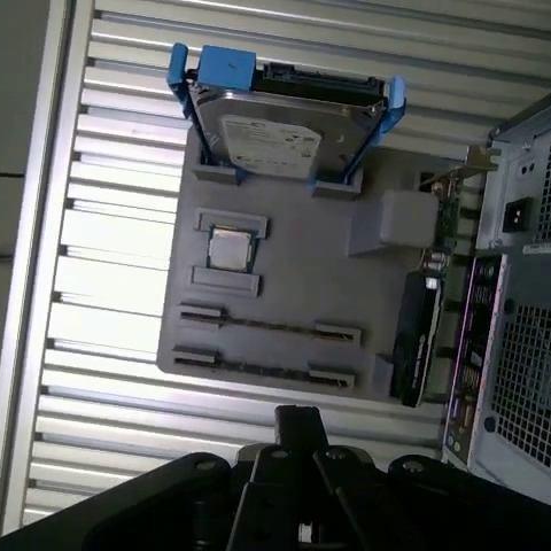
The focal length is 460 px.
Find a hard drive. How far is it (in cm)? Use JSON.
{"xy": [281, 121], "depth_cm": 24.6}
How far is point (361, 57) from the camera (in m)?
0.376
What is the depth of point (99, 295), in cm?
37.6
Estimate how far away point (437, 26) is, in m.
0.377
